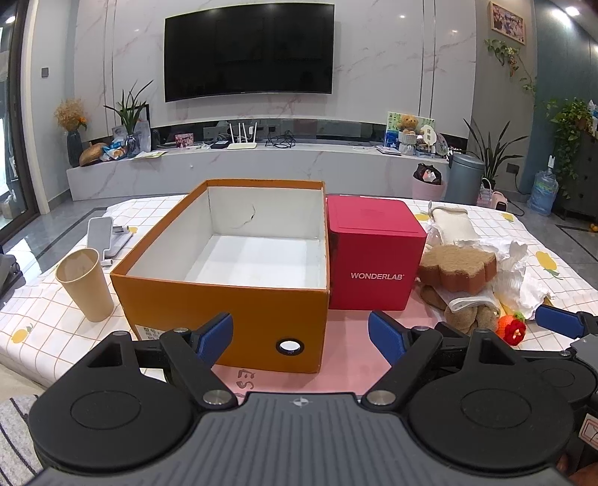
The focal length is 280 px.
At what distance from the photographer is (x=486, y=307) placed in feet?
1.029

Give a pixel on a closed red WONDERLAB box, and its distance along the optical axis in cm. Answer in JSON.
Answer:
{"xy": [373, 257], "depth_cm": 30.6}

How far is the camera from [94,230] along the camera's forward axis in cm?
40.8

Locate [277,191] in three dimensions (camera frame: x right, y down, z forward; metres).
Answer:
(-0.039, -0.097, 0.455)

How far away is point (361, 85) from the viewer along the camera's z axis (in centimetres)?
165.5

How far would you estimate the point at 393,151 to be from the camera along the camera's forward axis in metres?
1.773

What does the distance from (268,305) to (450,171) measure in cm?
184.9

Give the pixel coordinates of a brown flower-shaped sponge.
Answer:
(458, 267)

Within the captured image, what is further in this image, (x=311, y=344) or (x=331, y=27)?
(x=331, y=27)

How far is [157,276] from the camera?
319 millimetres

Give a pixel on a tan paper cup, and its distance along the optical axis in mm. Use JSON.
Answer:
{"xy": [86, 286], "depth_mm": 273}

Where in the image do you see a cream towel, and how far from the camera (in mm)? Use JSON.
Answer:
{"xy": [452, 224], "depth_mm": 427}

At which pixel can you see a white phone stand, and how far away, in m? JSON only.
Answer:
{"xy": [104, 237], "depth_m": 0.410}

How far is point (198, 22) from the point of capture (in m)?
1.298

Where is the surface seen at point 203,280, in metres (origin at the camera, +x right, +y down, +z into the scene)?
(-0.143, 0.046, 0.390)

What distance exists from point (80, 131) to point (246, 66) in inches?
60.72

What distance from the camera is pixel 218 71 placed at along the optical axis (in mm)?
1510

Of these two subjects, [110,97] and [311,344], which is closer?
[311,344]

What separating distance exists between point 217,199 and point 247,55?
61.13 inches

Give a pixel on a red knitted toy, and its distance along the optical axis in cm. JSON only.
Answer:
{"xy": [514, 330], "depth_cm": 28.4}

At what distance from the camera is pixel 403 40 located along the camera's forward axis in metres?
1.454

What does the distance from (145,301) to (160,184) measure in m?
1.801
